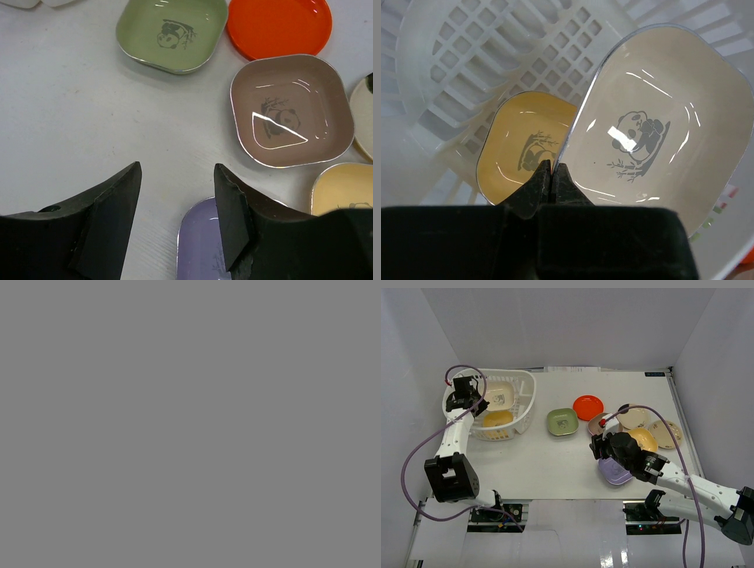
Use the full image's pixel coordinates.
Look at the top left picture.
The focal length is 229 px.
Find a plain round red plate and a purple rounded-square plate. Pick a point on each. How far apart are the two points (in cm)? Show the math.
Plain round red plate: at (279, 23), depth ≈ 33.8 cm
Purple rounded-square plate: at (198, 251), depth ≈ 28.1 cm
Difference across the image ≈ 33.6 cm
Depth difference = 33.8 − 28.1 = 5.7 cm
Total distance = √(difference across the image² + depth difference²) = √(33.6² + 5.7²) = 34.1 cm
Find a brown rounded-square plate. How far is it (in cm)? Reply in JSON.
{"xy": [291, 111], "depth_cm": 31.5}
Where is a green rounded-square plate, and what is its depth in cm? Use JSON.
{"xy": [172, 32], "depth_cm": 34.9}
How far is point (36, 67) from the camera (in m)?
0.35
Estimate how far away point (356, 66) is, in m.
0.33
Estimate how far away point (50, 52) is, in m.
0.35
